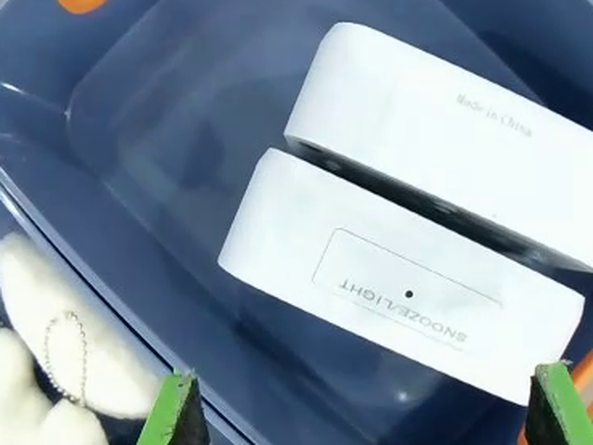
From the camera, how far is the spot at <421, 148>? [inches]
7.9 inches
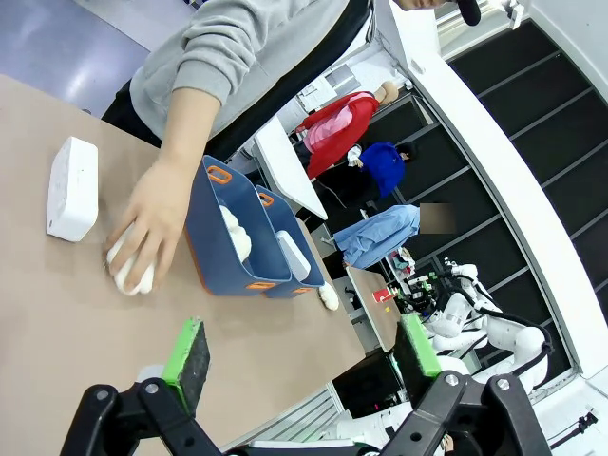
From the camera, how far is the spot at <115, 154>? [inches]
21.8 inches
